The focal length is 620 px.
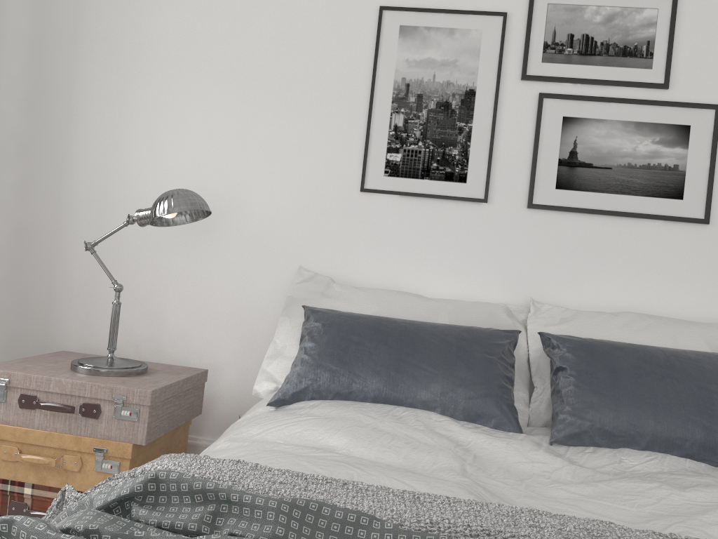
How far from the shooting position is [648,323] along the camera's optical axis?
230cm

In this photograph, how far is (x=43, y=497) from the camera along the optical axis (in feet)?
6.90

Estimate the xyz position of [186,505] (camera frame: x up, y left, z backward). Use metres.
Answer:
(-0.40, 0.29, -1.05)

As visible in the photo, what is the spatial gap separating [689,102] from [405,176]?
119cm

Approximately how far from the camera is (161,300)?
111 inches

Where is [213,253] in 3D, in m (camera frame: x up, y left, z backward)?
(0.07, 0.65, -2.78)

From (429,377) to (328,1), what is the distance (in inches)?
68.4

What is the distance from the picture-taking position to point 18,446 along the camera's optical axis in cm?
212

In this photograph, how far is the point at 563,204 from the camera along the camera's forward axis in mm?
2592

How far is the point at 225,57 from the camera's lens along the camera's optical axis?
280cm

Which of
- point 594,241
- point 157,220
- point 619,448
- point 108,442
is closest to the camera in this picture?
point 619,448

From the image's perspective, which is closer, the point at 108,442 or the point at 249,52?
the point at 108,442

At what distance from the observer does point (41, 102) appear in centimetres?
290

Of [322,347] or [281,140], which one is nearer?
[322,347]

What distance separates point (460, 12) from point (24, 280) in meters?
2.31

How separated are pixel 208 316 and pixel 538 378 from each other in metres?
1.44

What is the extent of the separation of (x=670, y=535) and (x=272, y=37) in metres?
2.41

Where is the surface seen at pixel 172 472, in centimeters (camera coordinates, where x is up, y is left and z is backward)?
(-35, 32, -107)

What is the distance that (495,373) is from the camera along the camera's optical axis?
2.03 metres

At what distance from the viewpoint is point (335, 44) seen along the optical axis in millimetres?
2735

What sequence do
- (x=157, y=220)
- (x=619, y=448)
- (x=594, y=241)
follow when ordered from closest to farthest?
(x=619, y=448) → (x=157, y=220) → (x=594, y=241)

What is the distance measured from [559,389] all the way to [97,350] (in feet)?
6.64

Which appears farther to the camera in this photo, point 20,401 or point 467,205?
point 467,205
